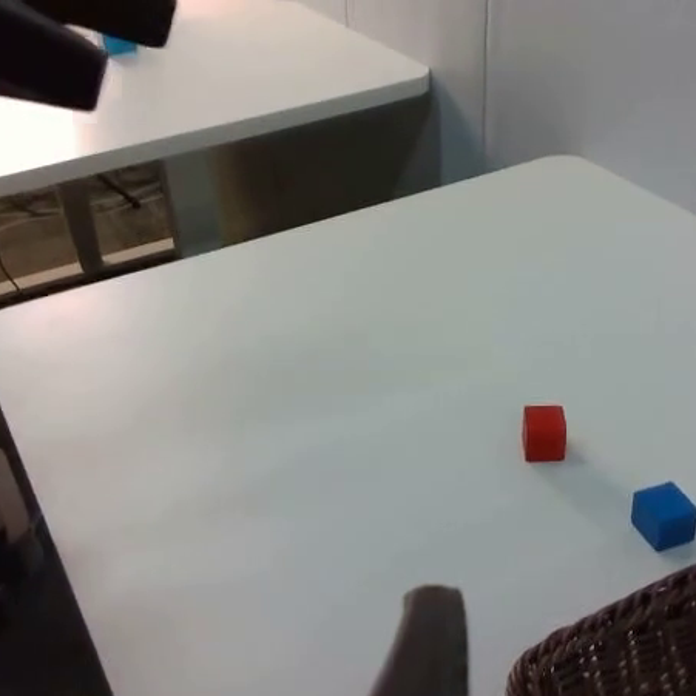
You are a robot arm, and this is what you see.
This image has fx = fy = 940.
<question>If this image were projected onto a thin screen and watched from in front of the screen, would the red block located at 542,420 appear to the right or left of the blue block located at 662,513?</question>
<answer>Left.</answer>
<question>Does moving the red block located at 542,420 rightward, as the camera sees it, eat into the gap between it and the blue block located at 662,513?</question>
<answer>Yes.</answer>
